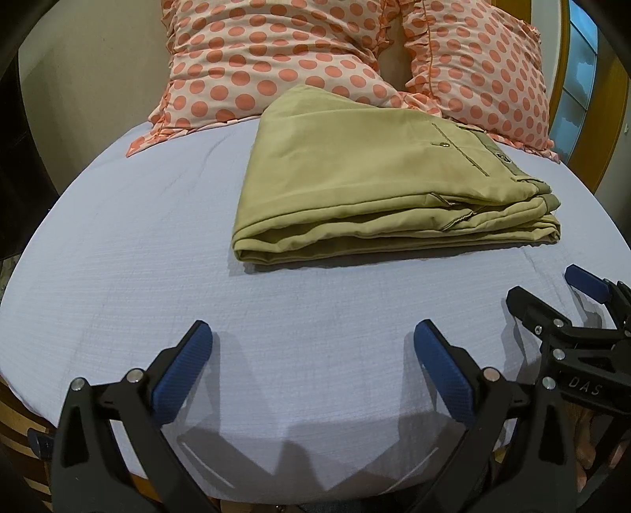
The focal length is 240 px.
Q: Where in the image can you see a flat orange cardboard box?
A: I don't see any flat orange cardboard box in this image.
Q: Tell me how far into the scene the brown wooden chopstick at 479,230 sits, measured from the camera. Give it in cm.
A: I can't spot any brown wooden chopstick.
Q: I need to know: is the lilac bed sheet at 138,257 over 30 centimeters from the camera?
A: No
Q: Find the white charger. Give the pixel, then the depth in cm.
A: I don't see a white charger.
